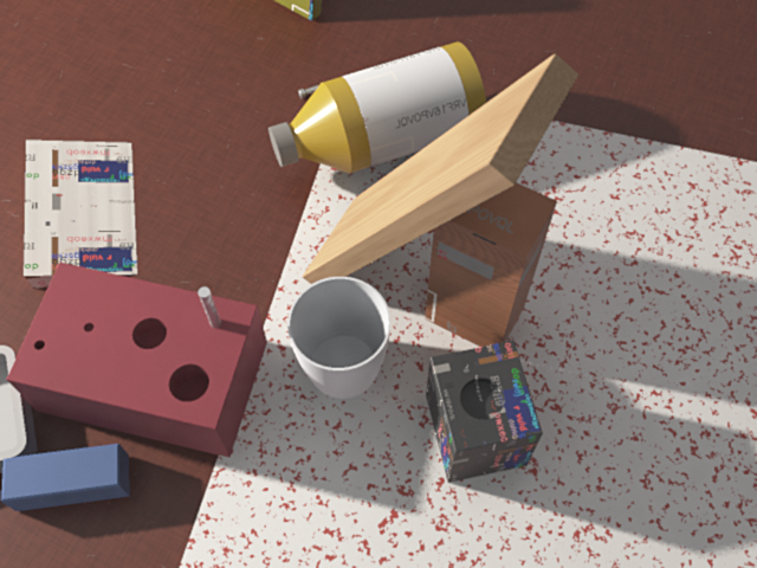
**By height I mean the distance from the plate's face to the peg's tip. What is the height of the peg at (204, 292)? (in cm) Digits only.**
4.4

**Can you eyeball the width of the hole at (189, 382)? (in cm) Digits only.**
2.5

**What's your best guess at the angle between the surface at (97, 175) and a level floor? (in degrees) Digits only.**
15

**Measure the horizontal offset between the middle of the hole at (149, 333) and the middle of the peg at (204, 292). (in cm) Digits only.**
4.2

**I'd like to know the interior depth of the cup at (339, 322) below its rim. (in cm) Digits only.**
7.1

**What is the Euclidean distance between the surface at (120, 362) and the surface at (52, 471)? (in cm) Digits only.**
8.1

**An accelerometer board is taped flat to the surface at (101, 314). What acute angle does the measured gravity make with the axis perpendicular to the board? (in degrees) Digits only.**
0

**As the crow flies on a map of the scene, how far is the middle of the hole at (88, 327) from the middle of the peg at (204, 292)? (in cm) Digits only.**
8.1

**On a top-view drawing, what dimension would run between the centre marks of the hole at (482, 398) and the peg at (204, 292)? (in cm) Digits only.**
17.5

